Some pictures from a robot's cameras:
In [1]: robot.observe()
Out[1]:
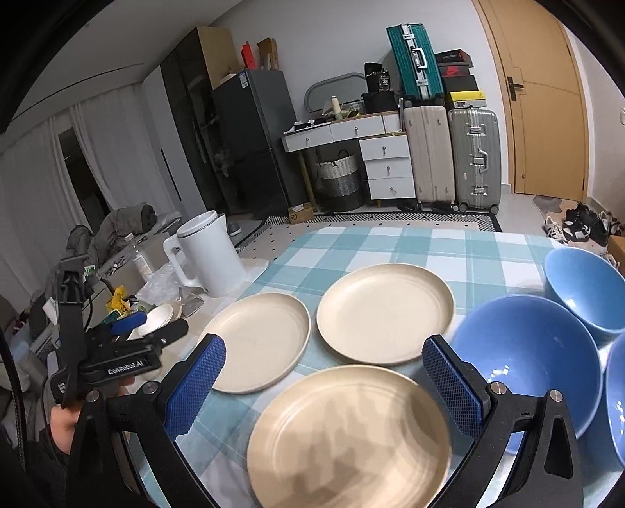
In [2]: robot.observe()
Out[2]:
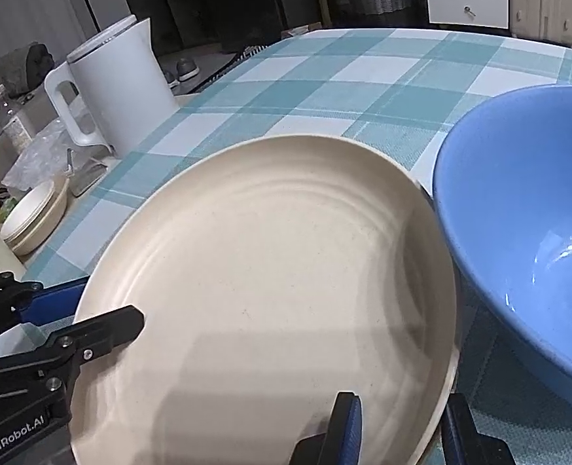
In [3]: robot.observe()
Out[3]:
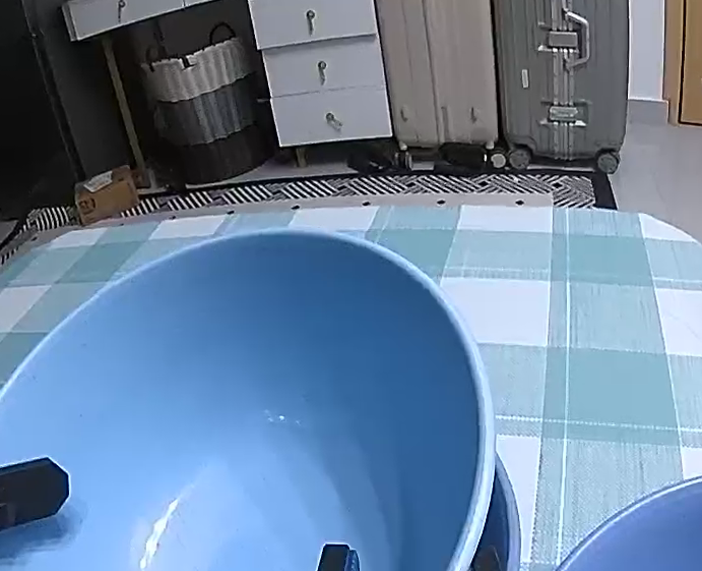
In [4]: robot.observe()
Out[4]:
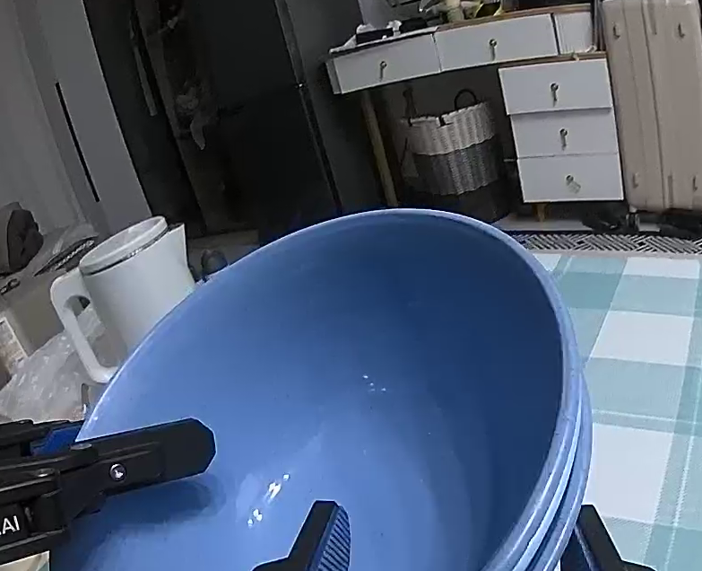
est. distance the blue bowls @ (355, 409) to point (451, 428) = 4.2 cm
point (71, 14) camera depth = 289.4 cm
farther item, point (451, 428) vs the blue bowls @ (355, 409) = The blue bowls @ (355, 409)
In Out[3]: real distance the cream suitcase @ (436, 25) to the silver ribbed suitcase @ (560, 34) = 36.3 cm
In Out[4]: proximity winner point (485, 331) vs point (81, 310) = Point (485, 331)
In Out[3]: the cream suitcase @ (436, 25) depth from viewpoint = 175.4 cm
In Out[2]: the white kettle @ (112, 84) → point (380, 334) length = 71.2 cm
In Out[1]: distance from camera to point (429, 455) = 16.9 cm
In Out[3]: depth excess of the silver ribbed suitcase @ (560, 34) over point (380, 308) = 145.7 cm
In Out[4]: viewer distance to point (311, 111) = 231.0 cm
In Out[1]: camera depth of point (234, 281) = 74.7 cm
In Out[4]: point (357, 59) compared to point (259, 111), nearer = Point (357, 59)
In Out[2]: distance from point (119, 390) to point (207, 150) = 28.6 cm
